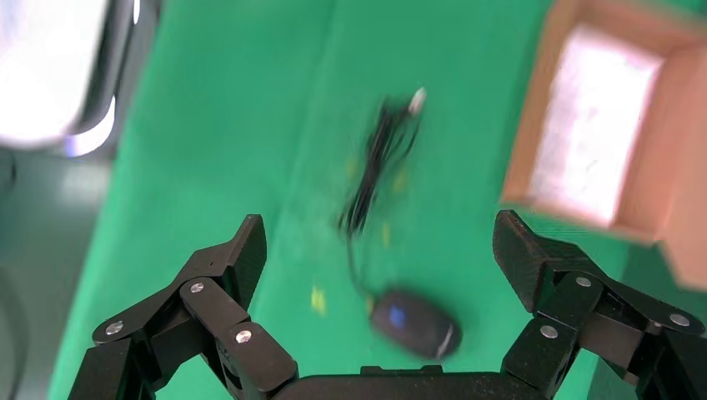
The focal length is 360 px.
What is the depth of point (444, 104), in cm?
39.5
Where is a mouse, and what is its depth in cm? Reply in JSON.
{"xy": [413, 322], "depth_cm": 38.4}
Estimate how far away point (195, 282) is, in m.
0.101
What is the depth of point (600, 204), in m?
0.451
